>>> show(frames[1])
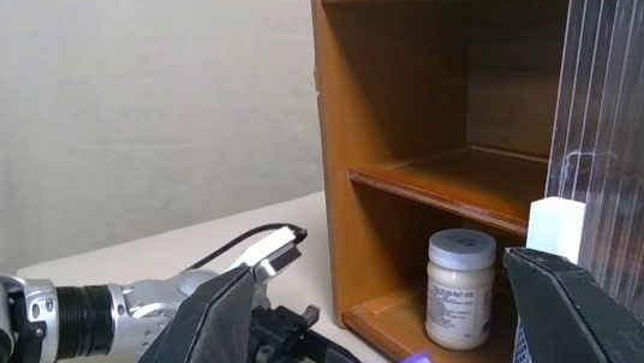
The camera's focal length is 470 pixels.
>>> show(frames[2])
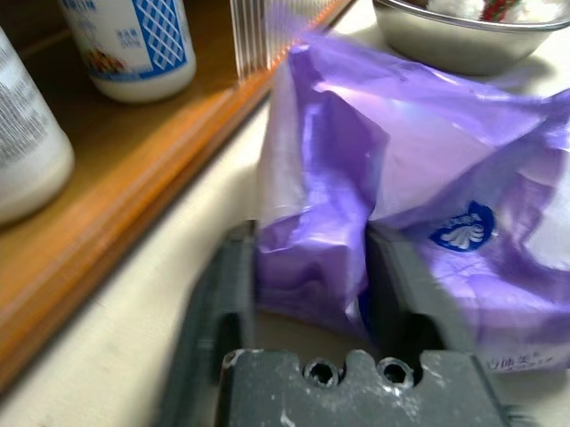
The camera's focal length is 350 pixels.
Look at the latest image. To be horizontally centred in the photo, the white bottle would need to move right.
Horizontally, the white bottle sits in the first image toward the right.
